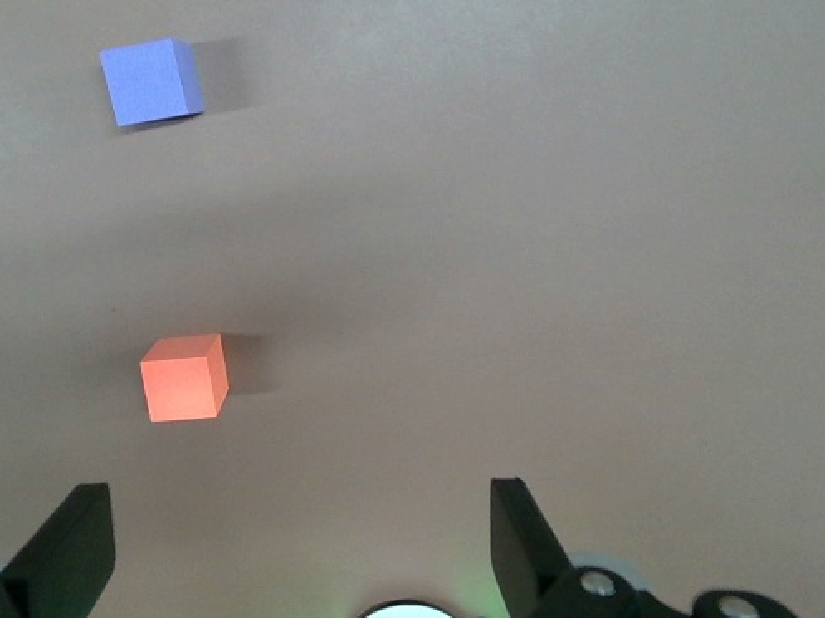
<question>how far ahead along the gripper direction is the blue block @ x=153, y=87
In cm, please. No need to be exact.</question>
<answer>37 cm</answer>
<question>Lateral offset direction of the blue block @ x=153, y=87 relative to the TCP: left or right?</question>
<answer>Left</answer>
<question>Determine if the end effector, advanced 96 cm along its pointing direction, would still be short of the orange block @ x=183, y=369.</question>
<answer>Nope</answer>
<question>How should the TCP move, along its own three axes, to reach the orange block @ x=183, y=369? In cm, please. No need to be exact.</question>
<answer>Left by 13 cm / down by 9 cm / forward by 41 cm</answer>
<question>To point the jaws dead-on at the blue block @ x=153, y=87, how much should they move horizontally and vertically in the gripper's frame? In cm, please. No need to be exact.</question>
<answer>Left by 14 cm / up by 15 cm</answer>
